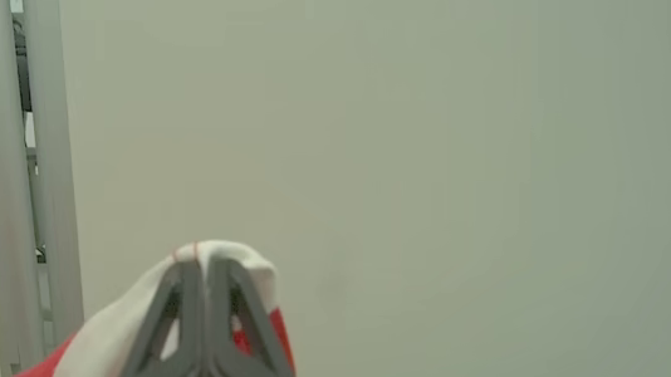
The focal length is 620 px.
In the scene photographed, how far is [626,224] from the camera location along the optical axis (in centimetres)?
51.1

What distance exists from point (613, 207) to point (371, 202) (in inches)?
6.79

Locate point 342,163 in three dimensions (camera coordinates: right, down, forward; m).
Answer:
(0.004, -0.018, 0.492)

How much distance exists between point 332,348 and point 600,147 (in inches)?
9.65

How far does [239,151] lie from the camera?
48.5cm

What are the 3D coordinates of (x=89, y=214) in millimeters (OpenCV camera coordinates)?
(-199, 21, 480)

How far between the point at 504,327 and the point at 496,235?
0.072m

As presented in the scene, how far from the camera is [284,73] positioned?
48.3 cm

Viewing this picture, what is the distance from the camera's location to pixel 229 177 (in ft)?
1.597

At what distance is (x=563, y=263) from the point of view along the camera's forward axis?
511mm

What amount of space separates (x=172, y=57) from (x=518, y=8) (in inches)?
9.91

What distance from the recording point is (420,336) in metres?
0.509

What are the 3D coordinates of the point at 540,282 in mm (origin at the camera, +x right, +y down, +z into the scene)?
(150, 72, 511)

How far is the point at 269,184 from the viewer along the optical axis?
489 millimetres

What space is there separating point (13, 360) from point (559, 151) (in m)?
0.465

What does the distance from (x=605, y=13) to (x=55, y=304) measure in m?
0.471

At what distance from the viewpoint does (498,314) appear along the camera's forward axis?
20.15 inches

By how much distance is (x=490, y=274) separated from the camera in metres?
0.508
